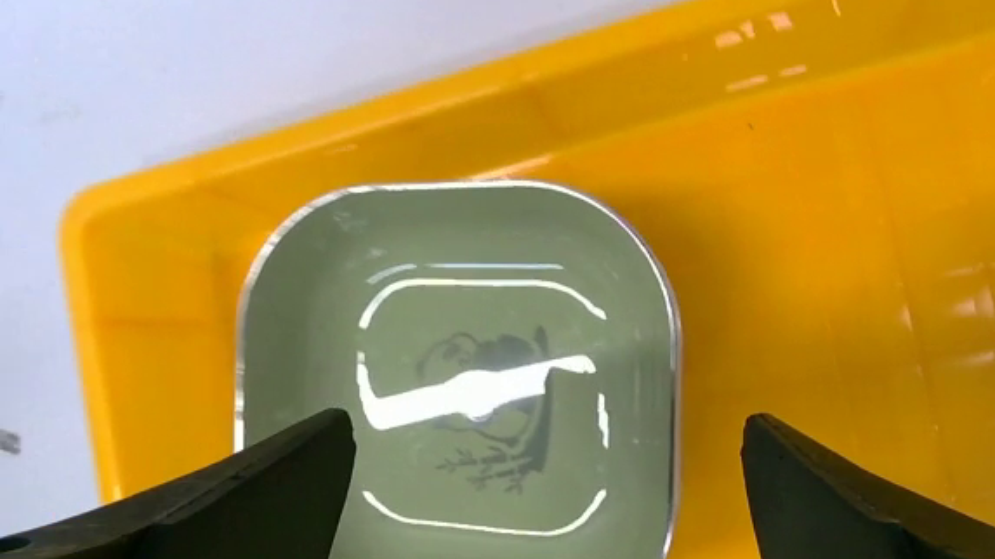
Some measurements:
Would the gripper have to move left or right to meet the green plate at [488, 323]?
Left!

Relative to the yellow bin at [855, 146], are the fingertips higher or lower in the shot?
In the shot, the fingertips appear lower than the yellow bin at [855, 146].

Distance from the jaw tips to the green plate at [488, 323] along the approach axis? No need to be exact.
Something like 8 cm.

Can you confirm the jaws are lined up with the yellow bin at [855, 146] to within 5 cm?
No.

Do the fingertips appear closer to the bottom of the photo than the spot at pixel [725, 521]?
No.

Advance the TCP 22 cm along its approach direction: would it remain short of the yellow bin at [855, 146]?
No.

